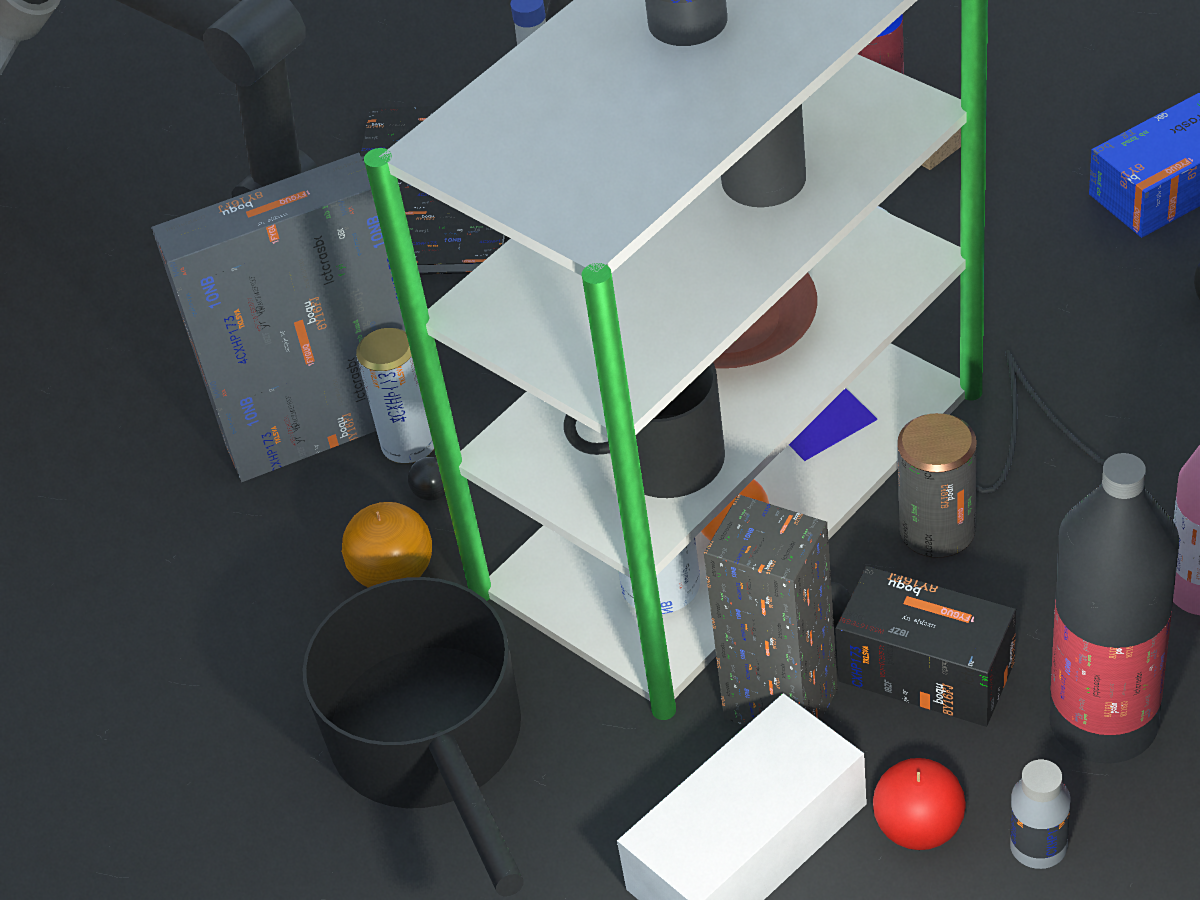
The Euclidean distance from point (637, 237) to the bottle located at (1112, 617) measures 0.47 m.
In this image, the depth of the bottle located at (1112, 617) is roughly 1.78 m.
Depth-wise, of the box located at (1151, 169) and point (743, 891), the nearer is point (743, 891).
